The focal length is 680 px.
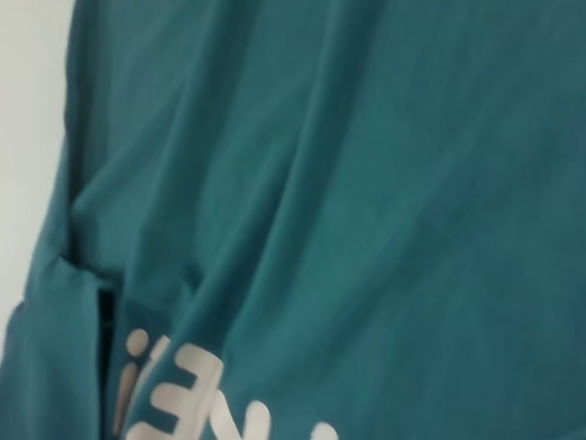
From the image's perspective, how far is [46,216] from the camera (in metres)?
0.409

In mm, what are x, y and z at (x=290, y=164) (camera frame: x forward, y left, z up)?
(310, 1, 25)

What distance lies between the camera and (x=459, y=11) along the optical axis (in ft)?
0.929

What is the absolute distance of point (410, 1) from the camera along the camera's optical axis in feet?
0.984

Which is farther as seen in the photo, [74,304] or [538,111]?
[74,304]

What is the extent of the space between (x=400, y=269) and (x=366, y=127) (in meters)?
0.069

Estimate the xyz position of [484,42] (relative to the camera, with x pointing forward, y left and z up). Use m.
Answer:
(0.272, -0.075, 0.070)

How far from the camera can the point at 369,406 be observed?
0.819 feet

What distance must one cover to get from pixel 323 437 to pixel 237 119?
0.165m

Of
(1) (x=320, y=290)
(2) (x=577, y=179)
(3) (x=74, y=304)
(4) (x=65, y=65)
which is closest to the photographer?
(2) (x=577, y=179)

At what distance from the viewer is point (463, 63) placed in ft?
0.900

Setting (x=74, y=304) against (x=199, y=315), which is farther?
(x=74, y=304)

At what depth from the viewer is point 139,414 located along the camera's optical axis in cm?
30.2

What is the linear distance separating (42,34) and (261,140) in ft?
0.920

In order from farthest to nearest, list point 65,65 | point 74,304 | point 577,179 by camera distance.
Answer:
1. point 65,65
2. point 74,304
3. point 577,179

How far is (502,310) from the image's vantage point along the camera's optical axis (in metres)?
0.231

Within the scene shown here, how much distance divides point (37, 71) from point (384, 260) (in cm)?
35.9

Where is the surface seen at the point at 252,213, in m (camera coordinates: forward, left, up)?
(0.310, 0.019, 0.003)

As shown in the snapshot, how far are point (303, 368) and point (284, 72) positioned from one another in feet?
0.482

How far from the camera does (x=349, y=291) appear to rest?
270 millimetres

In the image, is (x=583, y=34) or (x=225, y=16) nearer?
(x=583, y=34)

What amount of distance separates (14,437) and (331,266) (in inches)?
8.56

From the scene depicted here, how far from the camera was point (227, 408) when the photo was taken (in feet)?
0.955
